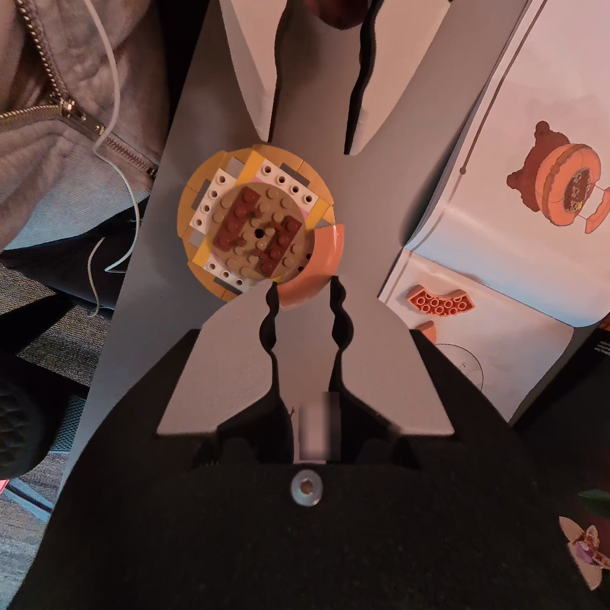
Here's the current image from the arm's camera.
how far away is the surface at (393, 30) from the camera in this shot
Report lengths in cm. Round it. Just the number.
9
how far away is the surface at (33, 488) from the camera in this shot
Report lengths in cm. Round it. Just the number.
105
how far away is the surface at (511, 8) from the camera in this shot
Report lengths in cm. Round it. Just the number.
17
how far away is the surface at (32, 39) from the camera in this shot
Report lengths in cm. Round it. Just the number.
11
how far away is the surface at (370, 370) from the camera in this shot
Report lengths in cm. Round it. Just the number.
8
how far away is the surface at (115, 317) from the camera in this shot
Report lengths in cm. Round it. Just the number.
21
